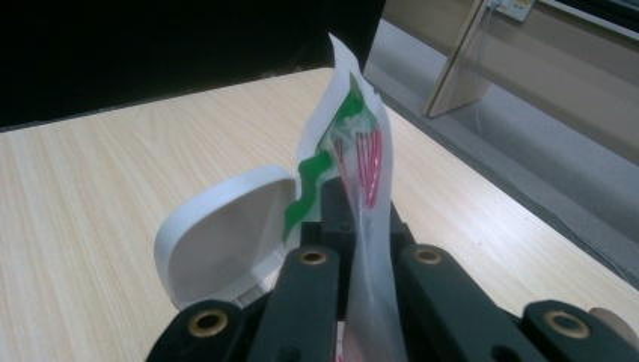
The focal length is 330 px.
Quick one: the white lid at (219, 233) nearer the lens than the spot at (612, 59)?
Yep
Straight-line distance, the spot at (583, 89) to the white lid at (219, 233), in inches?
65.9 in
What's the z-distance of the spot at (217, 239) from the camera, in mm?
145 mm
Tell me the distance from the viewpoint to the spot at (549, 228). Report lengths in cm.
42.7 cm
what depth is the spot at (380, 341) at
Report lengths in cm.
6.8 cm
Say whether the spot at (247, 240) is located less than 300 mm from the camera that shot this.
Yep
